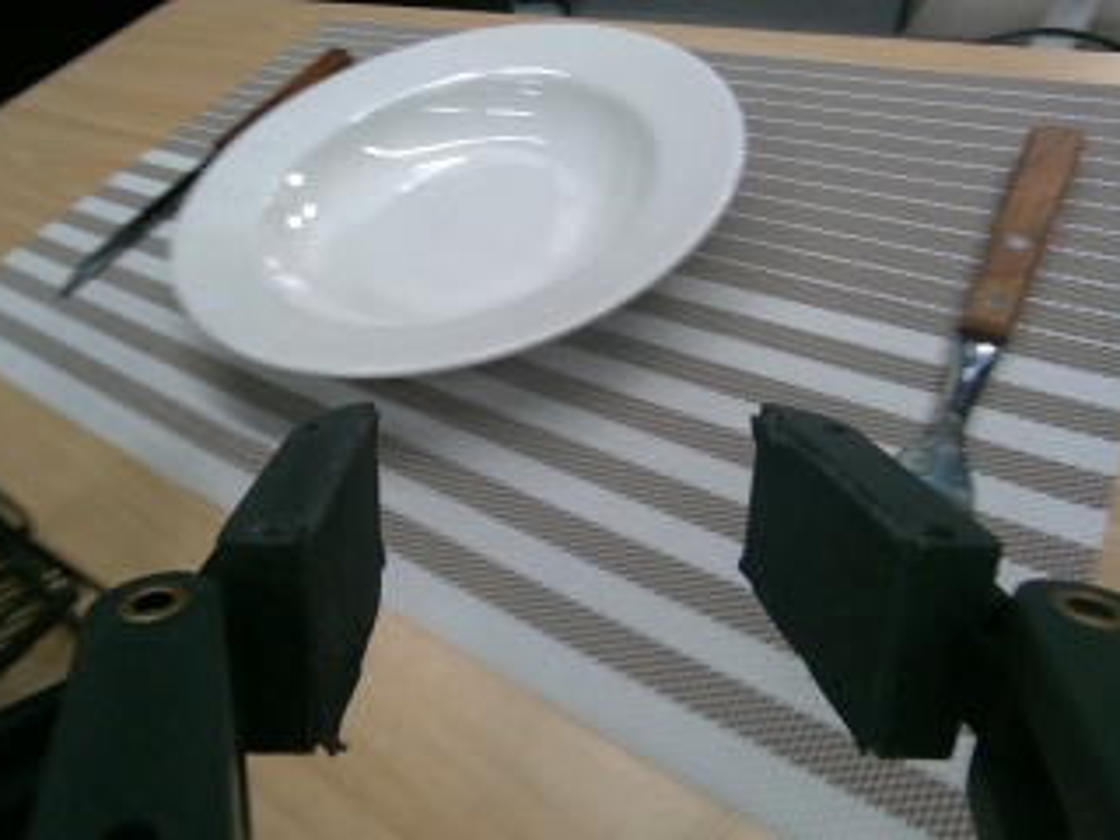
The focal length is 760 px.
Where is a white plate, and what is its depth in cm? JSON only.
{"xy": [460, 173], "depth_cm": 32.3}
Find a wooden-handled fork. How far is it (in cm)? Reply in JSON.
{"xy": [1013, 246], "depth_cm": 22.8}
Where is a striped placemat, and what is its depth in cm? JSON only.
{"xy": [810, 141], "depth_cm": 29.5}
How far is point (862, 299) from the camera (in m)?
0.24
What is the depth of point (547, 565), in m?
0.20
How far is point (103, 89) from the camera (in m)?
0.49
